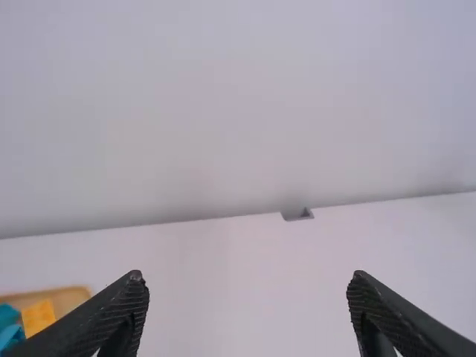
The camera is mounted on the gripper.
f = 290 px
What forward advance puts the fingertips level with the yellow-orange block at pixel (39,318)? I need it in centimetres.
Answer:
about 17.3 centimeters
Report the horizontal and vertical correction that brings the gripper in line with the yellow-orange block at pixel (39,318). I need it in centimetres.
Answer:
left: 25.3 centimeters, down: 23.5 centimeters
